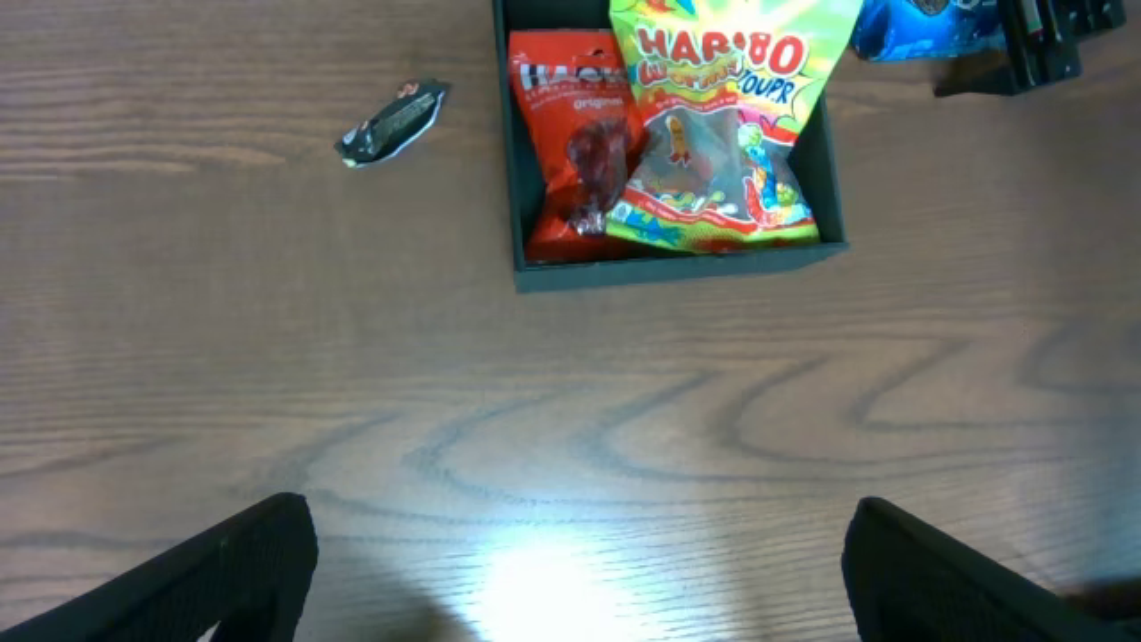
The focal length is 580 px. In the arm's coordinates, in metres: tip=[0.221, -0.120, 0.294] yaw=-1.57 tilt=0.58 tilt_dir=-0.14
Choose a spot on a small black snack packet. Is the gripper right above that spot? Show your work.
Small black snack packet: at (375, 141)
Going straight down, the gripper lands at: (528, 423)
Error right in the image ≈ -0.108 m
Error up in the image ≈ 0.186 m
Image right, in the arm's axes = (cos(yaw), sin(yaw)) = (cos(-1.57), sin(-1.57)) = (0.001, -1.000)
Image up, in the arm's axes = (-sin(yaw), cos(yaw)) = (1.000, 0.001)
Move = error right × image right + error up × image up = -0.108 × (0.001, -1.000) + 0.186 × (1.000, 0.001) = (0.186, 0.108) m
New position = tip + move = (0.221, -0.120) + (0.186, 0.108) = (0.407, -0.012) m
Length of the move = √(0.186² + 0.108²) = 0.215 m
Lined up (within 0.02 m)? 0.215 ≥ 0.02, so no
